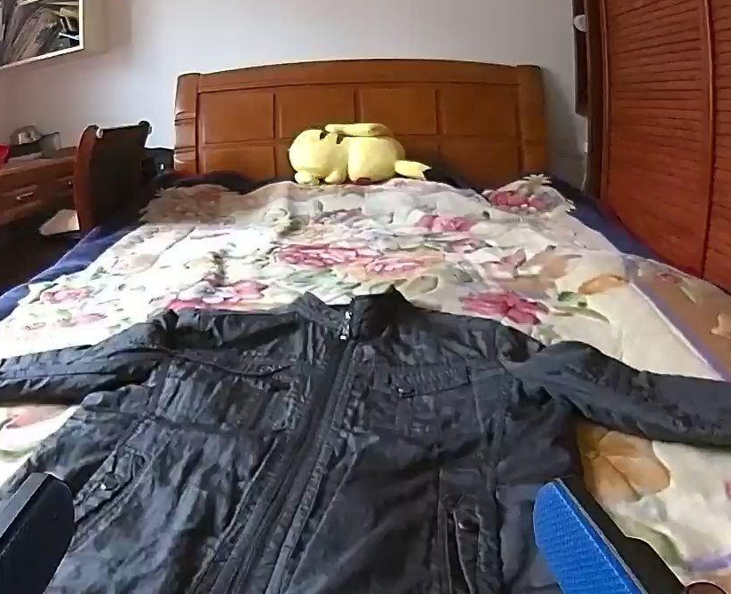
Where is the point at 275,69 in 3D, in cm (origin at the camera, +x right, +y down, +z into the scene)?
(-32.2, -86.6, 192.2)

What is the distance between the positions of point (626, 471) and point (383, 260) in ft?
2.52

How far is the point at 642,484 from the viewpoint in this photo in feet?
1.39

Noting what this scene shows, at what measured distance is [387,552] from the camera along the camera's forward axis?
0.33m

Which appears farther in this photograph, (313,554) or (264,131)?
(264,131)

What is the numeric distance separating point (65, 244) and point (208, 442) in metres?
1.41

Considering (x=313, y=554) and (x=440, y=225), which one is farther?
(x=440, y=225)

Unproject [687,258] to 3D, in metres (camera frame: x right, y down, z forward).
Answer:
(0.755, -0.098, 1.115)

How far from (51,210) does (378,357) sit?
1667mm

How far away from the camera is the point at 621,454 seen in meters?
0.47

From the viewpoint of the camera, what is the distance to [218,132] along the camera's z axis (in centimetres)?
195.7

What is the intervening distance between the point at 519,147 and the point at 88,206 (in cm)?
148.7

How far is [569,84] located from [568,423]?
1.84 m

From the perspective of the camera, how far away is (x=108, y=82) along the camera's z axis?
198.3cm

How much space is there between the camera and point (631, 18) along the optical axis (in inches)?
50.04

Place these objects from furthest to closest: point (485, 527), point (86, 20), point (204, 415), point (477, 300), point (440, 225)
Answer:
point (86, 20)
point (440, 225)
point (477, 300)
point (204, 415)
point (485, 527)

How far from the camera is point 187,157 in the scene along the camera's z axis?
197.1 cm

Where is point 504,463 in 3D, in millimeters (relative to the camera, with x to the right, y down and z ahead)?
(123, 142, 449)

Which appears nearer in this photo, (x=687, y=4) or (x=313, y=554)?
(x=313, y=554)

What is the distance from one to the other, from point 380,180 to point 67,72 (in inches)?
57.62

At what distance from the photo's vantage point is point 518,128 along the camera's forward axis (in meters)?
1.92

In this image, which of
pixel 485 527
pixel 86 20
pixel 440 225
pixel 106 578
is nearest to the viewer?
pixel 106 578

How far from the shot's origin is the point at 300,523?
0.36m
